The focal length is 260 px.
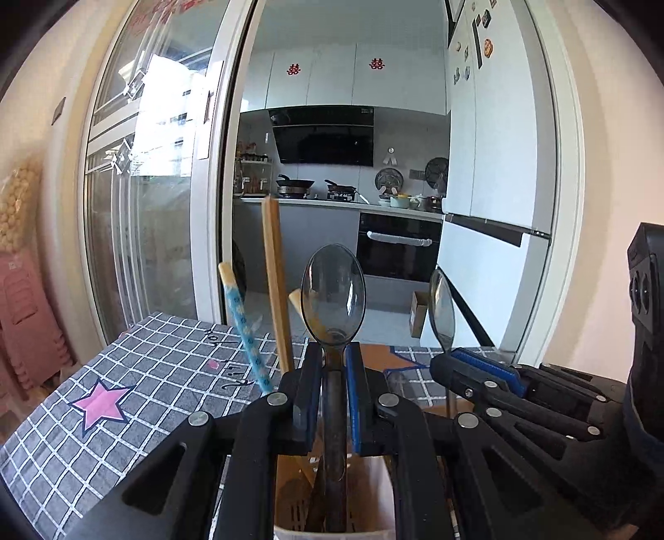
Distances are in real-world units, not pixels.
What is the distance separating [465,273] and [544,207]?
1.516 ft

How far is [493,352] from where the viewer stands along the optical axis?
1.439 ft

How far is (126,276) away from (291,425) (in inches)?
29.85

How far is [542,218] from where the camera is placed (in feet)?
1.253

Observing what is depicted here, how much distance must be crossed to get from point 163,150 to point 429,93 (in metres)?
1.910

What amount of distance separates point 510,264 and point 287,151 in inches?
85.50

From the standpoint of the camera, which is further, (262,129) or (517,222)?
(262,129)

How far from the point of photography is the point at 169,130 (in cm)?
39.8

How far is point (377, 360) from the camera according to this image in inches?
16.51

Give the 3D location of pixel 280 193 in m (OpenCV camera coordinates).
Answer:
(-0.460, -0.763, 2.028)

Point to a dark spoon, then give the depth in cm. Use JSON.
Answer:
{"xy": [333, 296], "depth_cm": 12.9}

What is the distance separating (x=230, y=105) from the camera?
381mm

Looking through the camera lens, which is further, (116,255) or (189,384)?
(116,255)

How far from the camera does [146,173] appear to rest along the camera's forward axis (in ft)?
1.473

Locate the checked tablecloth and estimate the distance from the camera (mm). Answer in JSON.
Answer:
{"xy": [137, 386], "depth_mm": 272}

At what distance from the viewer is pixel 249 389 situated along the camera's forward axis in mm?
322

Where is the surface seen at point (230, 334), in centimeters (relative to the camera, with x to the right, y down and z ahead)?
(-20.1, 9.6, 45.7)

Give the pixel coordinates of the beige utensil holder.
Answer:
(373, 499)

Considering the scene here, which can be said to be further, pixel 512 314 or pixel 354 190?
pixel 354 190

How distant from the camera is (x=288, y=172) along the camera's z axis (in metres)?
2.231
